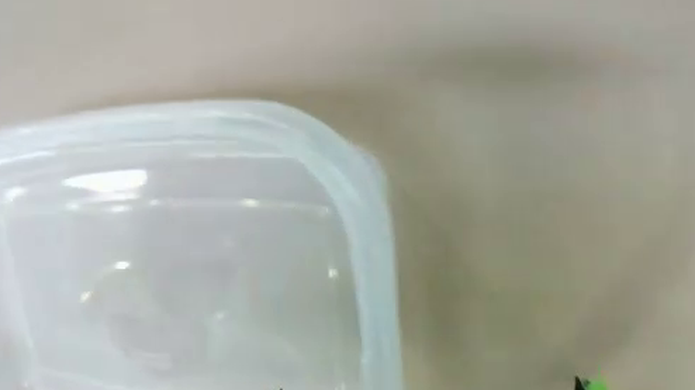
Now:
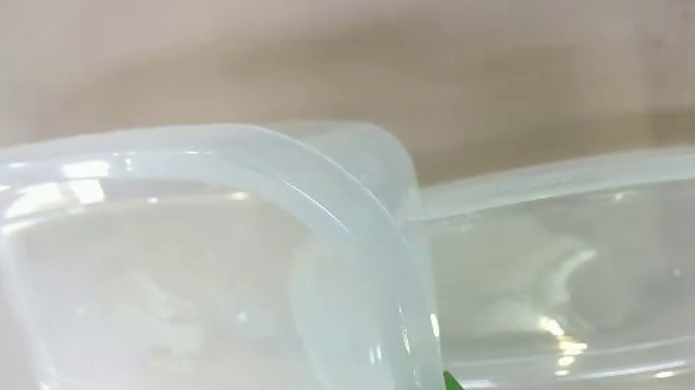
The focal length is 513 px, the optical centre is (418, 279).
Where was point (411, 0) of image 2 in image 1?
out of view
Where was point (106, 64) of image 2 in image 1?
out of view
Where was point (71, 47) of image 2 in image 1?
out of view
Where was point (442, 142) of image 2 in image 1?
out of view
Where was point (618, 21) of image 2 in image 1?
out of view
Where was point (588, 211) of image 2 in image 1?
out of view
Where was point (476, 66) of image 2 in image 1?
out of view
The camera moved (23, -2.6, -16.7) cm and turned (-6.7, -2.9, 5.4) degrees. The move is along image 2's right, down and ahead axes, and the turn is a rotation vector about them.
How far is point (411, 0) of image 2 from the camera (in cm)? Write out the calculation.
In image 1: out of view, so can't triangulate
Depth ≈ 26.7 cm
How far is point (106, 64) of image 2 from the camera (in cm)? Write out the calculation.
In image 1: out of view, so can't triangulate
Depth ≈ 30.7 cm
